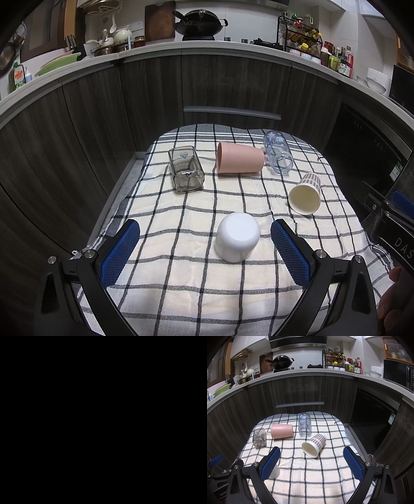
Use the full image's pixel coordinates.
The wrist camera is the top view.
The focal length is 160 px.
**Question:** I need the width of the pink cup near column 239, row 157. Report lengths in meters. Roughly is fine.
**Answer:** About 0.07m.

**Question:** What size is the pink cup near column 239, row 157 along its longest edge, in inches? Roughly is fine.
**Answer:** About 5in.

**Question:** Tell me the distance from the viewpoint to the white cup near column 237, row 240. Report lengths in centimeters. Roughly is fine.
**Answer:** About 19cm.

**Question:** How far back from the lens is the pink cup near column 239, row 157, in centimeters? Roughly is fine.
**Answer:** About 34cm.

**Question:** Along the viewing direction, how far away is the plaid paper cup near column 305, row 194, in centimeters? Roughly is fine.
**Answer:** About 27cm.

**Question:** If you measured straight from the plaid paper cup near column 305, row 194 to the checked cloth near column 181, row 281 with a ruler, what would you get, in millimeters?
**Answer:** About 279mm.

